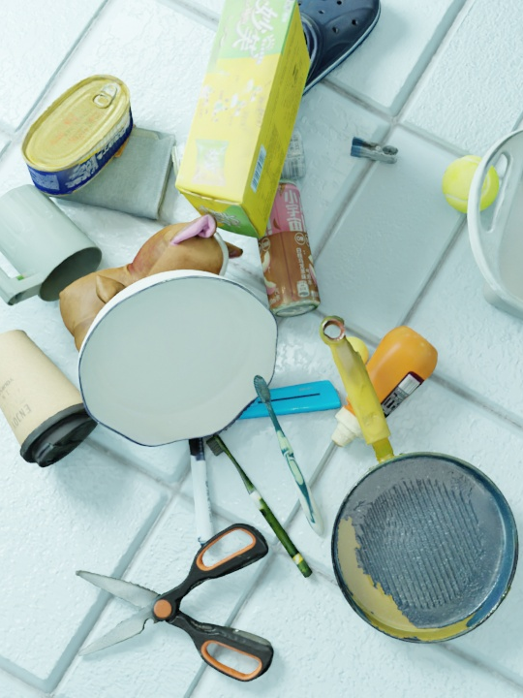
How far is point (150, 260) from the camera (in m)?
0.872
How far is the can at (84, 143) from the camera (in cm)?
97.1
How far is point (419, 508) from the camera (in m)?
0.888
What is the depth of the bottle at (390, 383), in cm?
97.3
